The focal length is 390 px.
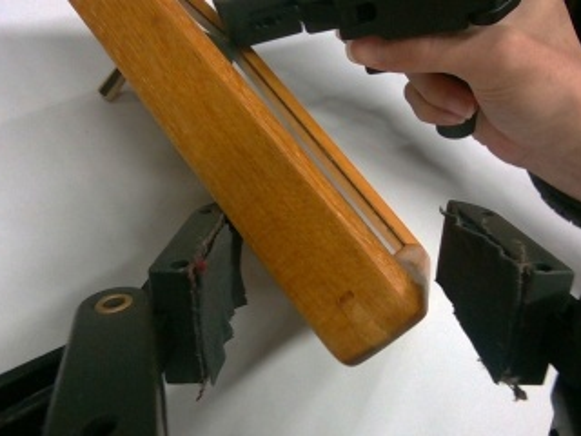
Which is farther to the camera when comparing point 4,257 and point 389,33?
point 389,33

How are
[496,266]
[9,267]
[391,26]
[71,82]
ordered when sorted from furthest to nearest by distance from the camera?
[71,82]
[391,26]
[9,267]
[496,266]

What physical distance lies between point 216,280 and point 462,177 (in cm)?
23.7

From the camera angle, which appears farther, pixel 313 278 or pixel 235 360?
pixel 235 360

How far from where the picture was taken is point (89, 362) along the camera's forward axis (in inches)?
2.20

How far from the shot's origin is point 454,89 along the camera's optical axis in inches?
7.44

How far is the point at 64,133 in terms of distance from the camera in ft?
0.54

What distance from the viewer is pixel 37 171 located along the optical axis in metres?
0.15

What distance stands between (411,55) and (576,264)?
0.21 metres

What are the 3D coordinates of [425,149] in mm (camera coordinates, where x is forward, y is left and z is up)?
(274, -96, 48)

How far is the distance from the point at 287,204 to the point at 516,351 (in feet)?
0.18

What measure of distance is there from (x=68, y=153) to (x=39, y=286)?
0.06 metres

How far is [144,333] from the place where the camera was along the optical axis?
61 millimetres

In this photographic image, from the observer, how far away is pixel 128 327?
0.204 feet

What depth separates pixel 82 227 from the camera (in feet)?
0.48

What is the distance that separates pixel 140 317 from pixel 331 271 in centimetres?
4.0

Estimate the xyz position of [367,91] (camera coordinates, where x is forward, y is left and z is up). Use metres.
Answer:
(0.285, -0.057, 0.092)

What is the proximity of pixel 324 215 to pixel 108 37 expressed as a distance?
7.5cm

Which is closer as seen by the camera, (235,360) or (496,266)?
(496,266)

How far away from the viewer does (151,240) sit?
15.5 centimetres

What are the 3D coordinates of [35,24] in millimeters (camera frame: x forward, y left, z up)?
(189, 121, 92)

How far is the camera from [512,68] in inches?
6.14

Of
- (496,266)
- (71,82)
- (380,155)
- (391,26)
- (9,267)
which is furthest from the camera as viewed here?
(380,155)
